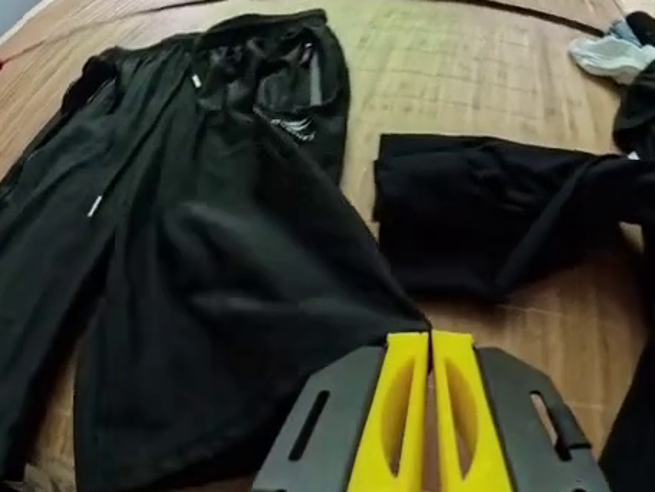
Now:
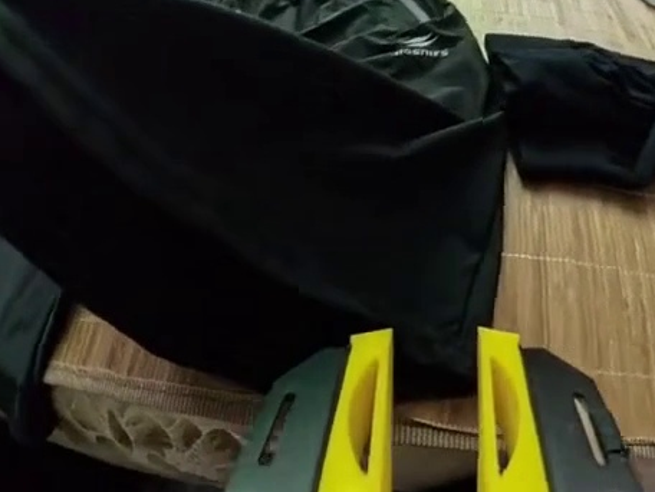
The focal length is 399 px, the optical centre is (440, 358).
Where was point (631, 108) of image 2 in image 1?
[505, 214]
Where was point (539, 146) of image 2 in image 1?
[399, 264]
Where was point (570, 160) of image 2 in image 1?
[428, 279]
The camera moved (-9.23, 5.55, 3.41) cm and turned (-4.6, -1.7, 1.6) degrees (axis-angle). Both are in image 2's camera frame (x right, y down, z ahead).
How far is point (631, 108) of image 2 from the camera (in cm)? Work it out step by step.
Same point in image 1: (505, 214)
Lens distortion: too large to triangulate
Depth: about 25.4 cm
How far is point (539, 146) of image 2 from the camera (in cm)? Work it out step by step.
Same point in image 1: (399, 264)
Lens distortion: too large to triangulate
Depth: about 25.1 cm
